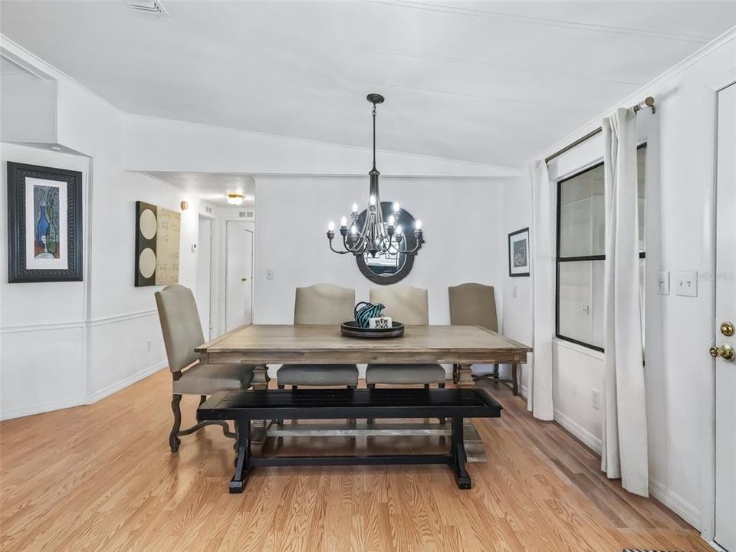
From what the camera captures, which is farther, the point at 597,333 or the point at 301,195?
the point at 301,195

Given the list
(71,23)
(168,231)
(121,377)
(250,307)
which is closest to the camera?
(71,23)

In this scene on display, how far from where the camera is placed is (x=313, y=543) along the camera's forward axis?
64.1 inches

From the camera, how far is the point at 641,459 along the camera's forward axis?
1942 mm

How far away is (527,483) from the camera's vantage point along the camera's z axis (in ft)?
6.86

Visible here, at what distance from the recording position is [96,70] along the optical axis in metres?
2.80

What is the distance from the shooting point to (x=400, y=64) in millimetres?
2180

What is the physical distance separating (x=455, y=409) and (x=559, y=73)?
6.31 feet

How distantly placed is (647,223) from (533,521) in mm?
1633

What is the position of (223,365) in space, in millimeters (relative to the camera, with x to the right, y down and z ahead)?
(-1023, 632, 2654)

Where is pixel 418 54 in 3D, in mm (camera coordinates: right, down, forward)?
(280, -1216, 2062)

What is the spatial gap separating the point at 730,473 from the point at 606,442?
58cm

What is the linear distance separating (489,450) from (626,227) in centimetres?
160

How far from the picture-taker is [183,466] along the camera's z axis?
7.41 ft

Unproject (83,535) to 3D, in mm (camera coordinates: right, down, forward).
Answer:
(-1268, 1155, 1670)

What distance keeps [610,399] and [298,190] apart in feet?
10.8

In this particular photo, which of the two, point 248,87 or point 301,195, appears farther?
point 301,195

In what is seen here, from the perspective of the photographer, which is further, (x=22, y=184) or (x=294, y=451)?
(x=22, y=184)

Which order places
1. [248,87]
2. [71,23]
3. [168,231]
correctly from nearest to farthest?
1. [71,23]
2. [248,87]
3. [168,231]

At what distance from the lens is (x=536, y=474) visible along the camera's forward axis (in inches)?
85.9

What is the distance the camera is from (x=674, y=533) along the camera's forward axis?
1.69m

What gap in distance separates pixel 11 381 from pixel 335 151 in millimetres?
3356

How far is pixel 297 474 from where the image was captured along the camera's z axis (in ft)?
7.20
